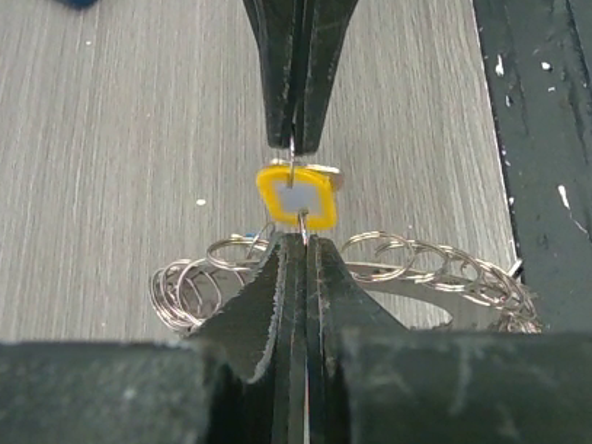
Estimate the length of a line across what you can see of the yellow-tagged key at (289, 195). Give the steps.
Physical span ≈ 2.1 cm
Edge pixels: (261, 194), (334, 199)
Span in the image = √((334 − 261)² + (199 − 194)²) = 73 px
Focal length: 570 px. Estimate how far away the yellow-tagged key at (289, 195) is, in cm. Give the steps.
Distance = focal length × physical span / span in the image = 570 × 2.1 / 73 = 16.4 cm
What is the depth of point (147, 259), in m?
0.361
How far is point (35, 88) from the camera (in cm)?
43.2
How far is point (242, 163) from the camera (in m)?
0.375
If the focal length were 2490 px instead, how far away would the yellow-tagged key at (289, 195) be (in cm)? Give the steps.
Distance = focal length × physical span / span in the image = 2490 × 2.1 / 73 = 71.6 cm
